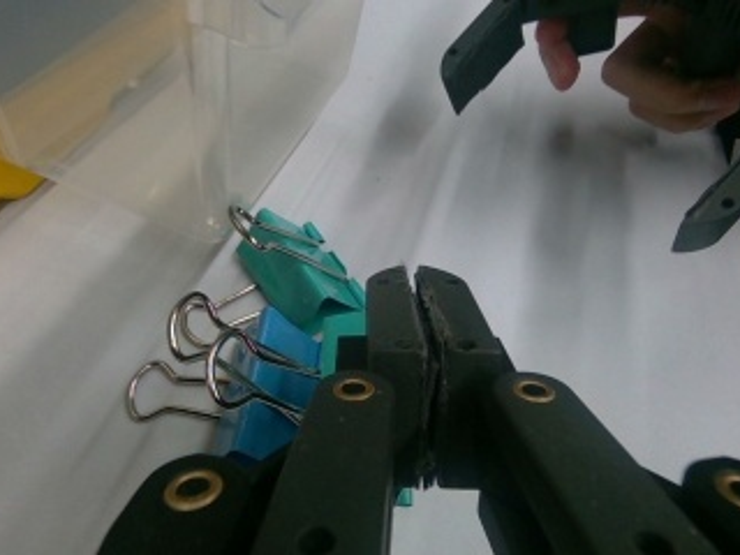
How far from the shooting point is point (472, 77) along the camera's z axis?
19.1 cm

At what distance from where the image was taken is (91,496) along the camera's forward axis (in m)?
0.126

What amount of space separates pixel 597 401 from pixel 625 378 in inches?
0.65

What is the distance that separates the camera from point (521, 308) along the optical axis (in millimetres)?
186

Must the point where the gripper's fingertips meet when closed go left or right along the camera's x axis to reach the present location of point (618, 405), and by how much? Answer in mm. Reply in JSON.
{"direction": "right", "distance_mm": 74}

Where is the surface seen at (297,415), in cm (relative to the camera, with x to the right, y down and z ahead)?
(-1.6, 3.1, 11.4)

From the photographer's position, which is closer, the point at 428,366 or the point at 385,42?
the point at 428,366

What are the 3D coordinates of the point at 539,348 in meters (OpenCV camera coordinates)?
(0.060, 0.025, 0.177)

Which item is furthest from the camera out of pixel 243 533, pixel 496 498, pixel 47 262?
pixel 47 262

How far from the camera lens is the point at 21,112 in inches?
5.18

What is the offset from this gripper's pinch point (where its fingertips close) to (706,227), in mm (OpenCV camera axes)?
(81, -20, 21)

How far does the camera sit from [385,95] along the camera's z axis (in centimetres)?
25.3

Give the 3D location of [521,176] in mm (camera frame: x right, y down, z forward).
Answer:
(71, -47, 233)

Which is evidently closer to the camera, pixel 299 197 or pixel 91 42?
pixel 91 42

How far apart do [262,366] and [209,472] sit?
67 mm

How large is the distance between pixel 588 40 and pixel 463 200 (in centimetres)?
8.0

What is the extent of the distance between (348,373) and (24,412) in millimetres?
112

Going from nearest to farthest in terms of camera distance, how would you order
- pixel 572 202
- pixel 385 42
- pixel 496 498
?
pixel 496 498, pixel 572 202, pixel 385 42

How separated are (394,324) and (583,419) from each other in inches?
1.38

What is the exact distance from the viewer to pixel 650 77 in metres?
0.214

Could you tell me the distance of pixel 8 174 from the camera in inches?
6.39

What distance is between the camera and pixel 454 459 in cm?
8.2

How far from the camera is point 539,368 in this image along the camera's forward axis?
0.563 feet

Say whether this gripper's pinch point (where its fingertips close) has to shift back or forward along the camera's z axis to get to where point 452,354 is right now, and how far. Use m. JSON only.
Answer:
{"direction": "back", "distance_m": 0.032}

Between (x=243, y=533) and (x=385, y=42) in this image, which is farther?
(x=385, y=42)

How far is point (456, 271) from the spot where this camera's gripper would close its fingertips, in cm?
8.3

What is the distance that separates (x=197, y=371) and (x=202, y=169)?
0.202ft
